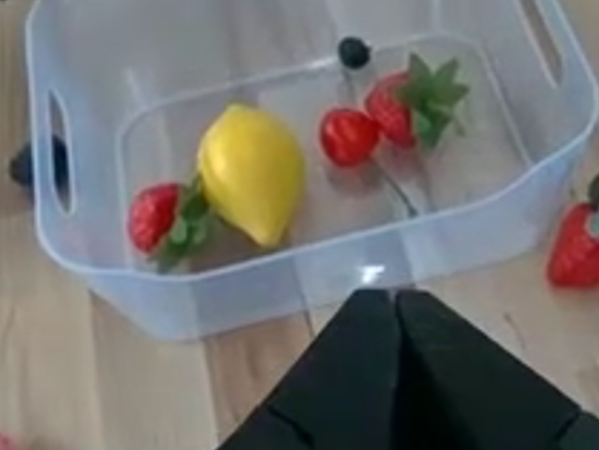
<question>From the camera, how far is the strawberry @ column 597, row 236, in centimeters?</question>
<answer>Around 34.7 centimeters.</answer>
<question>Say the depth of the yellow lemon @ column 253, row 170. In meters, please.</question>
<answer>Around 0.361 meters.</answer>
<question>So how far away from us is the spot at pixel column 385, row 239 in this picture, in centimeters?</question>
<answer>Around 33.0 centimeters.</answer>
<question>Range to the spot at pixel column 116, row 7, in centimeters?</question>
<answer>Around 44.5 centimeters.</answer>
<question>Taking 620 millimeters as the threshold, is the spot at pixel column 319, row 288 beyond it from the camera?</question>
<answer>Nope.</answer>
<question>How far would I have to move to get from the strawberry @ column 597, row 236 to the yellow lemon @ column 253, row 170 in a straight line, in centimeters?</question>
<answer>Around 13.3 centimeters.</answer>
